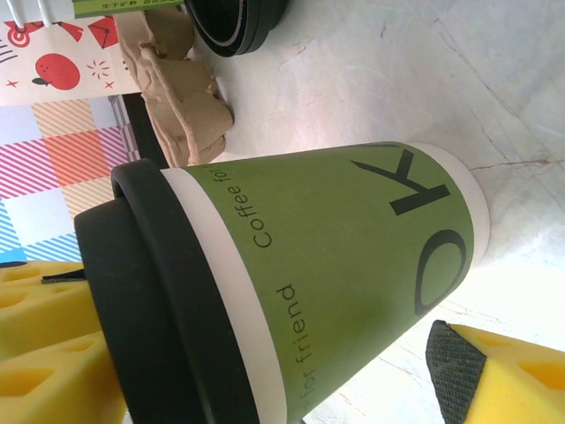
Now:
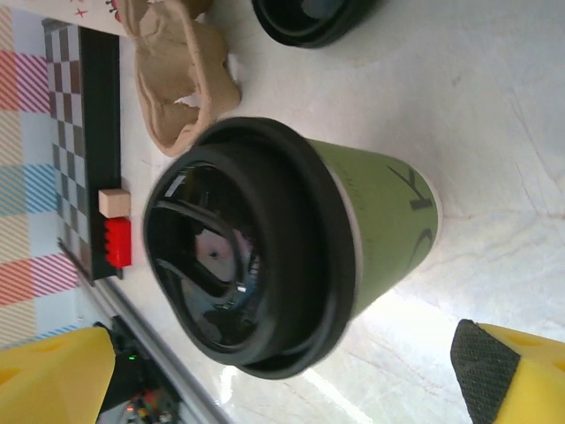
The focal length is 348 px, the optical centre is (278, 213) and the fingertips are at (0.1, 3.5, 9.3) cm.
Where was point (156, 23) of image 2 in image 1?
[147, 74]
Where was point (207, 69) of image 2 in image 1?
[183, 102]
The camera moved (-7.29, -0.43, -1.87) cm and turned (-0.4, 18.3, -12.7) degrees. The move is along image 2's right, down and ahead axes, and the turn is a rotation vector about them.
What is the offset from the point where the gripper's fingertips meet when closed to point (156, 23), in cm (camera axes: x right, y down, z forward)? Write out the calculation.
Same point in image 1: (147, 74)
Lens distortion: small
With the camera's turn undone = (147, 74) rotated by (0.4, -18.3, 12.7) degrees = (42, 2)
Parallax in x = 42 − 156 = -114 px
Pixels from centre = 42 − 278 = -236 px
Depth = (focal length × move right − pixels from centre × move ahead) ÷ parallax = (348 × (-7.29) − (-236) × (-1.87)) ÷ (-114) = (-2536.92 − 441.32) ÷ (-114) = -2978.24 ÷ (-114) = 26.1 cm
Right of the camera ≈ -9.2 cm
Down from the camera ≈ -14.4 cm
From the fingertips = (right, down, depth) − fingertips = (-9.2, -14.4, 26.1) − (0.1, 3.5, 9.3) = (-9.3, -17.9, 16.8) cm
If I closed now, would that point be between the fingertips? no
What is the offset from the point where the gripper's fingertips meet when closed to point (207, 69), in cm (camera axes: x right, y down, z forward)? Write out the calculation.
Same point in image 1: (183, 102)
Lens distortion: small
With the camera's turn undone = (183, 102) rotated by (0.4, -18.3, 12.7) degrees = (81, 49)
Parallax in x = 81 − 207 = -126 px
Pixels from centre = 81 − 278 = -197 px
Depth = (focal length × move right − pixels from centre × move ahead) ÷ parallax = (348 × (-7.29) − (-197) × (-1.87)) ÷ (-126) = (-2536.92 − 368.39) ÷ (-126) = -2905.31 ÷ (-126) = 23.1 cm
Right of the camera = (x − centre x) × depth ÷ focal length = (207 − 278) × 23.1 ÷ 348 = -4.7 cm
Down from the camera = (y − centre y) × depth ÷ focal length = (69 − 213) × 23.1 ÷ 348 = -9.6 cm
From the fingertips = (right, down, depth) − fingertips = (-4.7, -9.6, 23.1) − (0.1, 3.5, 9.3) = (-4.8, -13.1, 13.8) cm
If I closed now, would that point be between the fingertips? no
